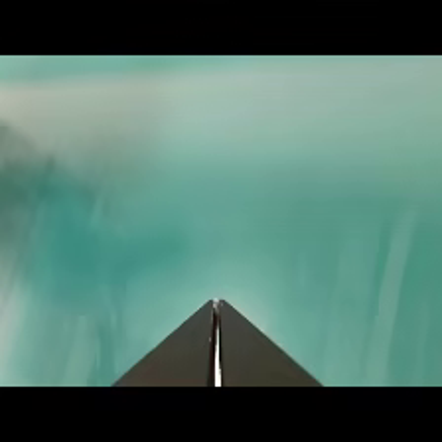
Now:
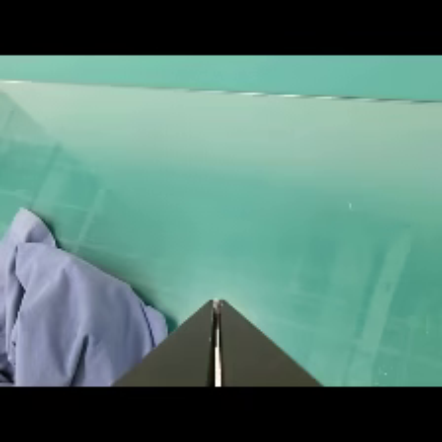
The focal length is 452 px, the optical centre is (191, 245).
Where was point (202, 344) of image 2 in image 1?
on the gripper
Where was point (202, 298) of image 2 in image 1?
[182, 306]
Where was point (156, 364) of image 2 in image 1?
on the gripper
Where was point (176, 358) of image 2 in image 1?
on the gripper
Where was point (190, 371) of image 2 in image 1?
on the gripper
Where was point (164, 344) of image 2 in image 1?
on the gripper
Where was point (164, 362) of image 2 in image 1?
on the gripper
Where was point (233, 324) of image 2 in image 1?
on the gripper
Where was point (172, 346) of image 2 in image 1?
on the gripper
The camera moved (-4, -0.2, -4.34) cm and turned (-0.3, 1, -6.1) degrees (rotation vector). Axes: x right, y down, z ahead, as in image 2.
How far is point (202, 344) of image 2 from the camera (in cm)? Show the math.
In image 1: it moves with the camera, so can't triangulate
Depth ≈ 12.8 cm
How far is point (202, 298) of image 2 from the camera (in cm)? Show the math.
In image 1: (182, 306)
Lens distortion: small
Without the rotation = (182, 306) rotated by (0.3, -1, 6.1) degrees = (168, 302)
Shift in x = 168 − 202 = -34 px
Pixels from centre = 168 − 191 = -23 px
Depth = (focal length × move right − pixels from centre × move ahead) ÷ shift = (452 × (-4) − (-23) × (-4.34)) ÷ (-34) = (-1808 − 99.82) ÷ (-34) = -1907.82 ÷ (-34) = 56.1 cm
